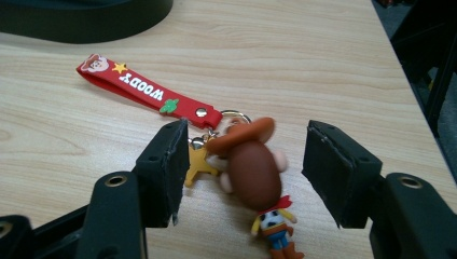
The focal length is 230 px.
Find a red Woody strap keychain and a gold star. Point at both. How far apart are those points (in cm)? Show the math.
Red Woody strap keychain: pixel (108, 73), depth ≈ 16.1 cm
Gold star: pixel (121, 67), depth ≈ 16.5 cm
Gap in the image plane ≈ 0.9 cm
Depth gap = 16.5 − 16.1 = 0.4 cm
Total distance = √(gap in the image plane² + depth gap²) = √(0.9² + 0.4²) = 1.0 cm
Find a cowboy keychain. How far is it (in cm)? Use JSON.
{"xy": [251, 167], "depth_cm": 10.4}
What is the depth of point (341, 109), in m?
0.174
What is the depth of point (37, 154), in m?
0.137
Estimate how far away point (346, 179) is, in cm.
7.4
